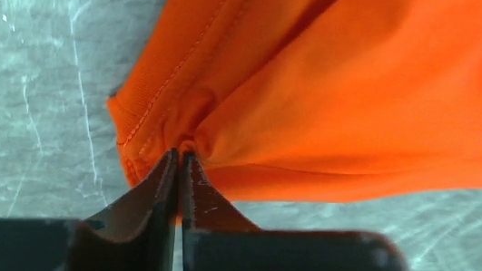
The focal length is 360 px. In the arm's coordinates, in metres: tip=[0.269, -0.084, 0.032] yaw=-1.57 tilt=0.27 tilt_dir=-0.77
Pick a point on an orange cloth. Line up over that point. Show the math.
Orange cloth: at (315, 57)
Spot straight below the gripper: (178, 143)
Offset right in the image ≈ 0.055 m
Offset up in the image ≈ 0.039 m
Image right, in the arm's axes = (cos(yaw), sin(yaw)) = (cos(-1.57), sin(-1.57)) = (0.001, -1.000)
Image up, in the arm's axes = (-sin(yaw), cos(yaw)) = (1.000, 0.001)
Move = offset right * image right + offset up * image up = 0.055 * (0.001, -1.000) + 0.039 * (1.000, 0.001) = (0.039, -0.055) m
Target = tip + move = (0.269, -0.084) + (0.039, -0.055) = (0.308, -0.139) m
Length of the move = sqrt(0.039^2 + (-0.055)^2) = 0.067 m
Lined up to begin with (within 0.02 m)? 0.067 >= 0.02, so no
